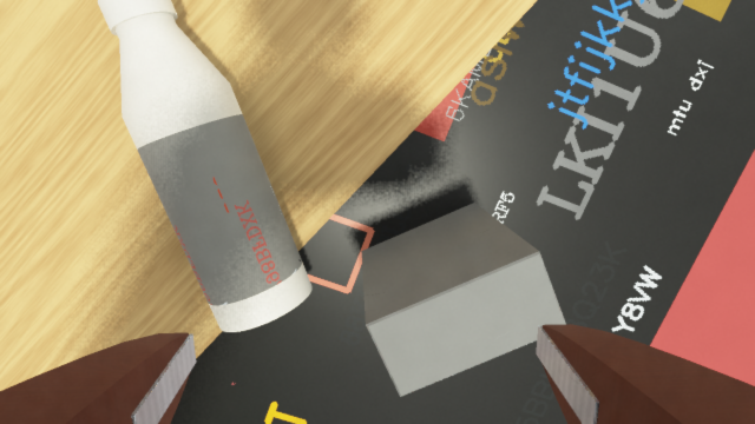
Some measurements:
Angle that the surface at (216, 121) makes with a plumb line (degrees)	45°
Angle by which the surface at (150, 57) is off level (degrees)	23°
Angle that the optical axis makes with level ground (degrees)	78°
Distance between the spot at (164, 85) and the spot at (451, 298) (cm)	15.0cm
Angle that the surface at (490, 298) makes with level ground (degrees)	0°
